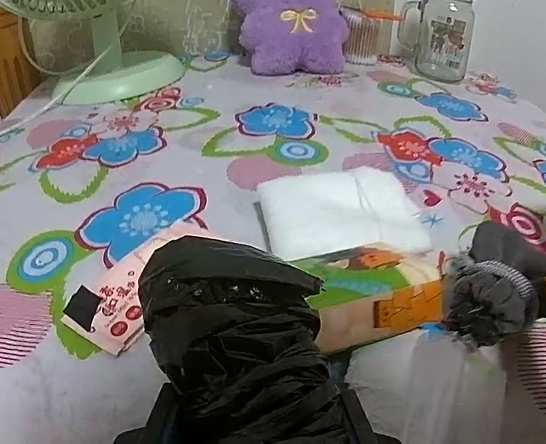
Camera distance of the spot at pixel column 368, row 341 (inches)? Number only.
6.2
Would you say the spot at pixel column 54, row 341 lies more than 4 in from where the camera is? Answer yes or no.
Yes
Compute the depth of the spot at pixel column 370, row 371 in camera coordinates. Give it in inches. Number only.
5.9
Work out how far the spot at pixel column 88, row 79 is from the camera's viewpoint. Give it in inches. Number only.
18.3
Which of the two, the spot at pixel column 321, row 144 or the spot at pixel column 358, row 22, is further from the camera?
spot at pixel column 358, row 22
